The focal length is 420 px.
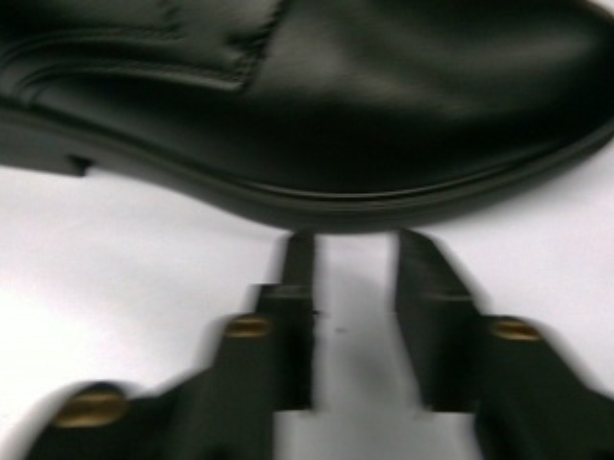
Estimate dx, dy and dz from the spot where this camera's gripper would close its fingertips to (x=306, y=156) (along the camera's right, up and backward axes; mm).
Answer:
(-11, 30, -21)

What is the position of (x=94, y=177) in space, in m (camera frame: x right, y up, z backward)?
(-0.086, 0.021, -0.170)

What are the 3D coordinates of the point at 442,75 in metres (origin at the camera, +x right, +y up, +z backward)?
(0.042, 0.048, -0.129)

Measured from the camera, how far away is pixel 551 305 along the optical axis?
0.456ft

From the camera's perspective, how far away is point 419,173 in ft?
0.447

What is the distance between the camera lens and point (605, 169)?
0.170m

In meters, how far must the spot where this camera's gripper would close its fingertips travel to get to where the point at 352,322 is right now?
0.036

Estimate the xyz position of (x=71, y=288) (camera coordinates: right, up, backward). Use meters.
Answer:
(-0.082, -0.020, -0.146)

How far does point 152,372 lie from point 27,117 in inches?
3.75

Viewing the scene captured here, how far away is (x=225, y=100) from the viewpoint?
0.128 meters

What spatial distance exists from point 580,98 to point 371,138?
0.232 ft

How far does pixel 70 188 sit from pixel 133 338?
0.071 metres

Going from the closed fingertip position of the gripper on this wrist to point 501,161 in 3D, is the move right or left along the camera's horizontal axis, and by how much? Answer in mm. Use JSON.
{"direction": "right", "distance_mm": 54}

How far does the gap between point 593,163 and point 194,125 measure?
0.160 meters

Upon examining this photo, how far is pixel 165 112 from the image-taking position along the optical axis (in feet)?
0.432

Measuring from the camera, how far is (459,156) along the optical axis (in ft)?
0.441

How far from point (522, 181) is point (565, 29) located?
51mm

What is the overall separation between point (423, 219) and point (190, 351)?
0.091m

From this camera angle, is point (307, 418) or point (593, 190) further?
point (593, 190)

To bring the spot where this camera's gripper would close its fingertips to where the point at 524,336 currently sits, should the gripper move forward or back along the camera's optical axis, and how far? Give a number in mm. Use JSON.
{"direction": "back", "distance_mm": 46}

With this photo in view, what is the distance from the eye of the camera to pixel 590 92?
134mm

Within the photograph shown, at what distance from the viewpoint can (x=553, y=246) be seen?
0.151 m

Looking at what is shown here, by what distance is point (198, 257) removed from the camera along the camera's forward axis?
0.495 ft
